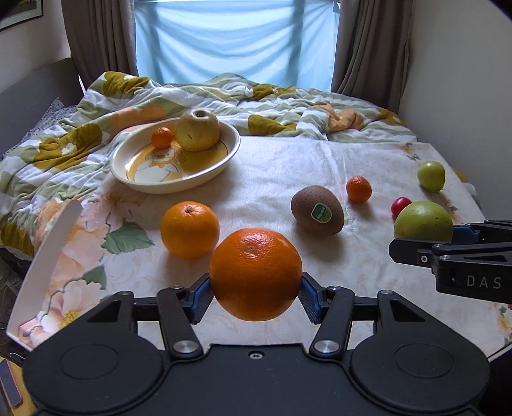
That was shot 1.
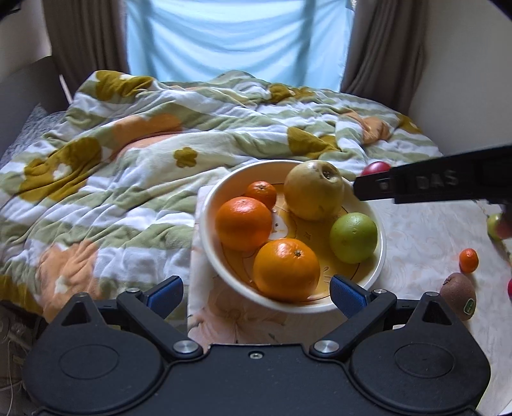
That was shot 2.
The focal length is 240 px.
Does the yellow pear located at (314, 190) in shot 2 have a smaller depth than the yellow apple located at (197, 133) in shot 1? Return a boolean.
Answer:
True
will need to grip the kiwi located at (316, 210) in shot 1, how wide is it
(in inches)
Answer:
2.0 inches
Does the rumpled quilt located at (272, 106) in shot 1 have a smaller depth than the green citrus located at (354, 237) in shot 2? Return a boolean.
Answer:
False
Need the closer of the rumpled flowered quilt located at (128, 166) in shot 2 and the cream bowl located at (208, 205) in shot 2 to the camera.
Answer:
The cream bowl
